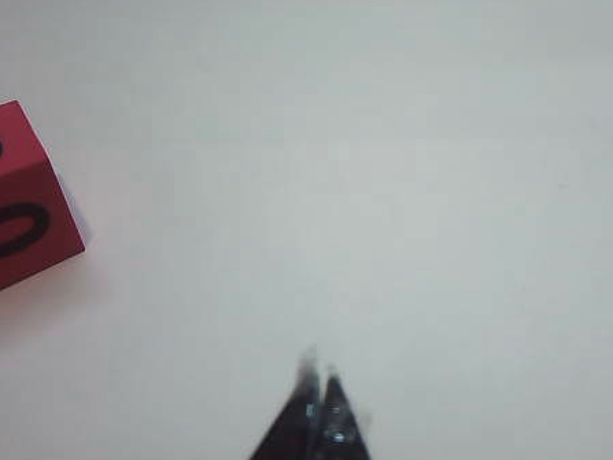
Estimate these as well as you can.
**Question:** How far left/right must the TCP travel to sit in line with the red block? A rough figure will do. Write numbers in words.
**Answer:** left: fourteen centimetres

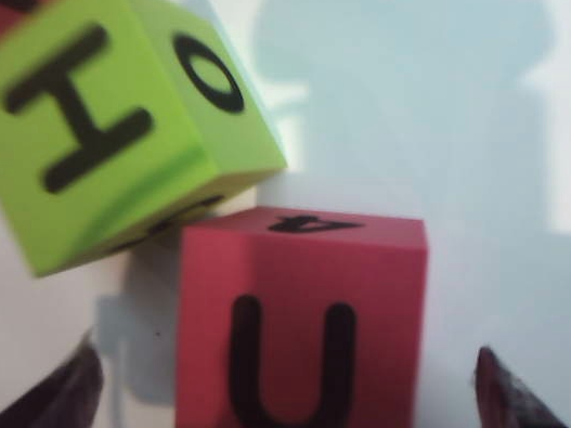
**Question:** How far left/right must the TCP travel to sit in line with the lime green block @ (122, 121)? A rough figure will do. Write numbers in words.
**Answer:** left: four centimetres

